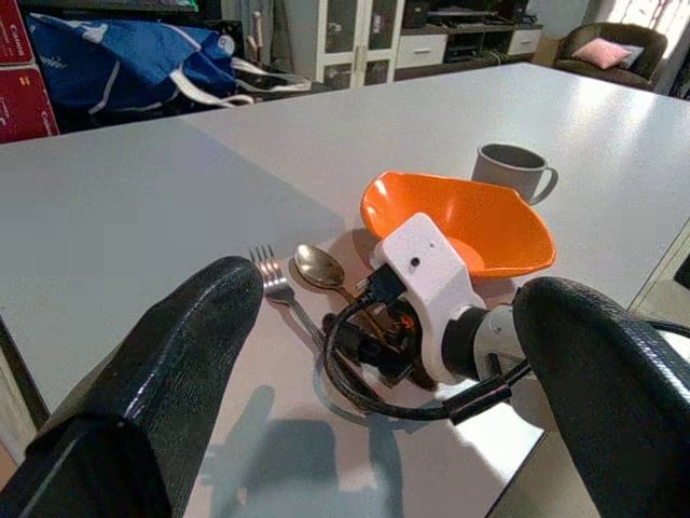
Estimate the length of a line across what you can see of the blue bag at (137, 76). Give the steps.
Real size ~ 15.0 cm
Edge pixels: (135, 109), (141, 22)
Apparent size = sqrt((141 - 135)**2 + (109 - 22)**2) = 87 px
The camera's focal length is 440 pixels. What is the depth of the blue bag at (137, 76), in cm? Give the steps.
Depth = focal length * real size / apparent size = 440 * 15.0 / 87 = 75.9 cm
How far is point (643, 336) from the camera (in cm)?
7.0
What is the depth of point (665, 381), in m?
0.062
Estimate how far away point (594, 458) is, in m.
0.076
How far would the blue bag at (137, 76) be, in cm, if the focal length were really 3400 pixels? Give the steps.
Depth = focal length * real size / apparent size = 3400 * 15.0 / 87 = 586.2 cm
